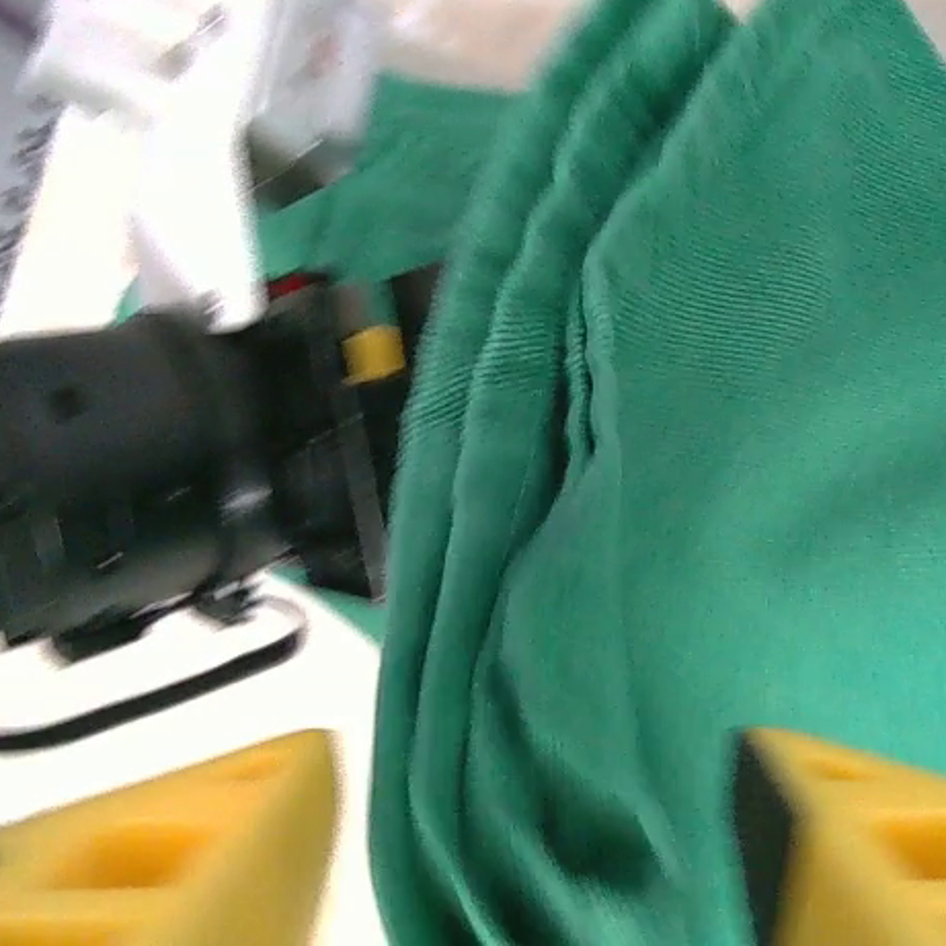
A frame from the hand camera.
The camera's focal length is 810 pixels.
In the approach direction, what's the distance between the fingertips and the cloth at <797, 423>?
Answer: The forward offset of the cloth at <797, 423> from the gripper's fingertips along the gripper's axis is 5.3 in.
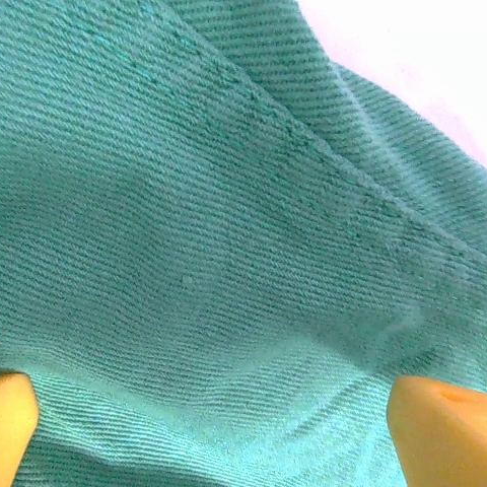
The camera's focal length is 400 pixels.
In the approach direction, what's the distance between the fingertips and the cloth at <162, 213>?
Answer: The forward offset of the cloth at <162, 213> from the gripper's fingertips along the gripper's axis is 0.3 in.
